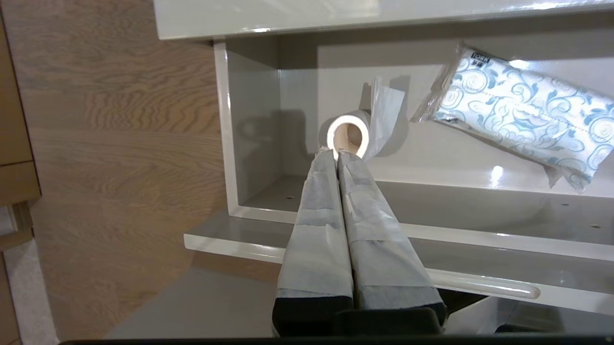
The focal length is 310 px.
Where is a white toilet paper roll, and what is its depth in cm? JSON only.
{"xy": [348, 128], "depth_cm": 39.3}
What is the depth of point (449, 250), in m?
0.296
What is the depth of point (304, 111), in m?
0.493
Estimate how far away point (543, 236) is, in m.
0.295
